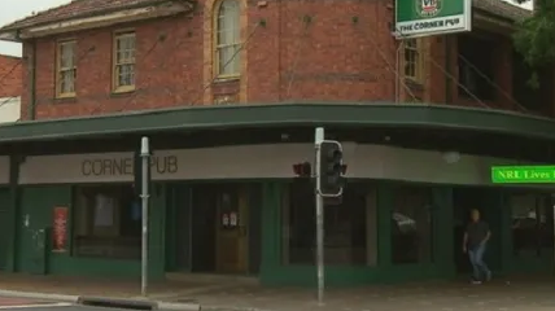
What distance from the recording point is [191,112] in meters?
19.3

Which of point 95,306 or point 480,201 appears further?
point 480,201

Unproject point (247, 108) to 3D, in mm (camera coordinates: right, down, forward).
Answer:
(-596, -925, 18871)

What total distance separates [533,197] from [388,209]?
284 inches

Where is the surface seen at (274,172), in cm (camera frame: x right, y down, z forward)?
(-7, 38, 2088)

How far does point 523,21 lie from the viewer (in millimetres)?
23818

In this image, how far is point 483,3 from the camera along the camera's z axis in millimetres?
25691

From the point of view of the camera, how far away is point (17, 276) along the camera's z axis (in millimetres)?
23992

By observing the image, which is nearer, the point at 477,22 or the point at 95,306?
the point at 95,306

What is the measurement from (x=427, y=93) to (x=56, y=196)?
32.0 ft

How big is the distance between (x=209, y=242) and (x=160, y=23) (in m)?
5.49

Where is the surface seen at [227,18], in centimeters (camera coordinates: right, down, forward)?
(-117, -321, 2257)

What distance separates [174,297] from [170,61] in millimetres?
6744

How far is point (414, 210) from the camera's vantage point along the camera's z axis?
22.9 metres

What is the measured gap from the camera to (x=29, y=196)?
2536cm

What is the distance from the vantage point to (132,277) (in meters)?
22.9

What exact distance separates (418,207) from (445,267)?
5.64ft

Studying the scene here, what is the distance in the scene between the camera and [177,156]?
73.6ft

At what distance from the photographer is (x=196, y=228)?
2280cm

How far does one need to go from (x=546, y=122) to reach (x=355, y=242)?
5.00 m

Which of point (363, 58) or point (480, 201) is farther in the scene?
point (480, 201)
